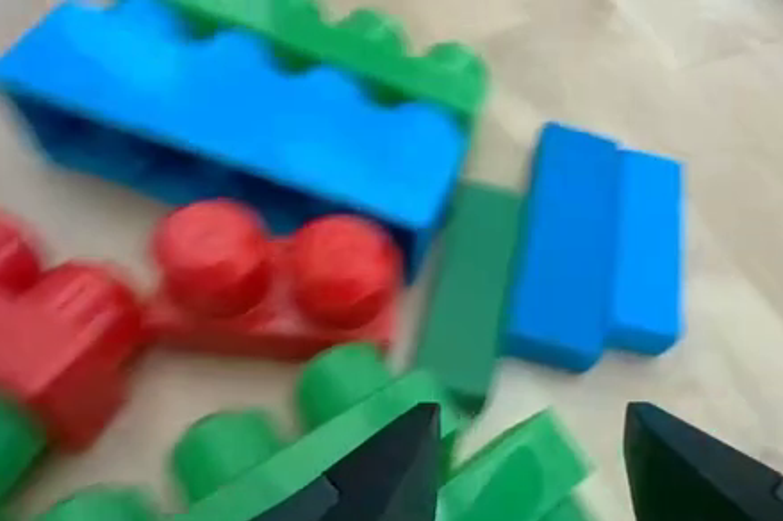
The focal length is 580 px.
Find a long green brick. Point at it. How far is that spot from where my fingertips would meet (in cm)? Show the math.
Where the fingertips would meet: pixel (536, 424), depth ≈ 10.9 cm
Long green brick: pixel (457, 354), depth ≈ 16.3 cm
Ahead = object depth - fingertip depth = 16.3 - 10.9 = 5.4 cm
Right of the fingertips ≈ -1.7 cm
Down from the fingertips ≈ -1.1 cm
Distance = √(ahead² + right² + down²) = √(5.4² + (-1.7)² + (-1.1)²) = 5.8 cm
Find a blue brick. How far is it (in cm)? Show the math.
Pixel: (159, 109)
Opposite edges: (12, 48), (445, 202)
Size in the image = √((445 - 12)² + (202 - 48)²) = 460 px
Physical size ≈ 12.7 cm
Distance from the camera = focal length × physical size / size in the image = 580 × 12.7 / 460 = 16.0 cm
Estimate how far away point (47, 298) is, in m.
0.135
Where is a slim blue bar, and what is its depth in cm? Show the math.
Pixel: (564, 279)
Opposite edges: (526, 241), (612, 254)
Size in the image = √((612 - 526)² + (254 - 241)²) = 87 px
Physical size ≈ 2.9 cm
Distance from the camera = focal length × physical size / size in the image = 580 × 2.9 / 87 = 19.3 cm
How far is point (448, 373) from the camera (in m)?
0.159
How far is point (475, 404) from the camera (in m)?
0.161
